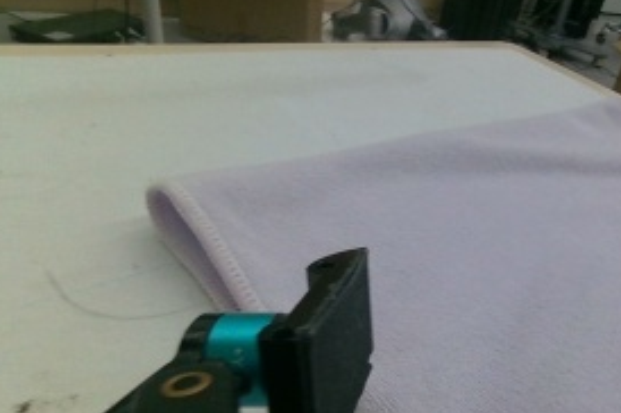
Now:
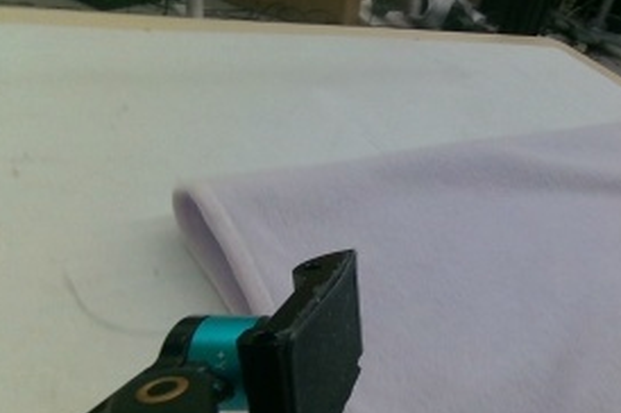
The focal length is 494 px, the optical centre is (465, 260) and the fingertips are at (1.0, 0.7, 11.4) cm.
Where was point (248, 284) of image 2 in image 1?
[223, 267]
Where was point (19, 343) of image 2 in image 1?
[8, 334]
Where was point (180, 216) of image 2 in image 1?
[154, 214]
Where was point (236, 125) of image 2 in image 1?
[203, 133]
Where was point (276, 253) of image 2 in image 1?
[248, 237]
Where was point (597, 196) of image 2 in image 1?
[553, 175]
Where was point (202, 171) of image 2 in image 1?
[172, 172]
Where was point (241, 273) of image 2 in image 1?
[215, 257]
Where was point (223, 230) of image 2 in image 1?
[195, 219]
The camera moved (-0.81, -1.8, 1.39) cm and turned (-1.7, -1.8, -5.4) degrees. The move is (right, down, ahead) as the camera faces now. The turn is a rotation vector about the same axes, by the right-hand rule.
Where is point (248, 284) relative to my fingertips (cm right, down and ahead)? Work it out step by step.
Match in image 1: (223, 267)
Lens distortion: small
Without the rotation = (223, 267) rotated by (1.7, 1.8, 5.4) degrees = (243, 231)
Parallax in y = 231 - 284 = -53 px
Pixels from centre = 231 - 260 = -29 px
Depth = (focal length * move down - pixels from centre * move ahead) / parallax = (494 * (-1.8) - (-29) * 1.39) / (-53) = (-889.2 - (-40.31)) / (-53) = -848.89 / (-53) = 16.0 cm
Right of the camera = (x - centre x) * depth / focal length = (248 - 465) * 16.0 / 494 = -7.0 cm
Down from the camera = (y - centre y) * depth / focal length = (284 - 260) * 16.0 / 494 = 0.8 cm
Offset = (right, down, depth) - fingertips = (-7.0, 0.8, 16.0) - (1.0, 0.7, 11.4) = (-8.0, 0.1, 4.6) cm
Between the fingers? no
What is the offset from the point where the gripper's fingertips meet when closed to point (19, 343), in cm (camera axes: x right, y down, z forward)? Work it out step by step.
Match in image 1: (8, 334)
Lens distortion: small
Without the rotation = (8, 334) rotated by (1.7, 1.8, 5.4) degrees = (33, 276)
Parallax in y = 276 - 343 = -67 px
Pixels from centre = 276 - 260 = 16 px
Depth = (focal length * move down - pixels from centre * move ahead) / parallax = (494 * (-1.8) - 16 * 1.39) / (-67) = (-889.2 - 22.24) / (-67) = -911.44 / (-67) = 13.6 cm
Right of the camera = (x - centre x) * depth / focal length = (19 - 465) * 13.6 / 494 = -12.3 cm
Down from the camera = (y - centre y) * depth / focal length = (343 - 260) * 13.6 / 494 = 2.3 cm
Offset = (right, down, depth) - fingertips = (-12.3, 2.3, 13.6) - (1.0, 0.7, 11.4) = (-13.3, 1.6, 2.2) cm
Between the fingers? no
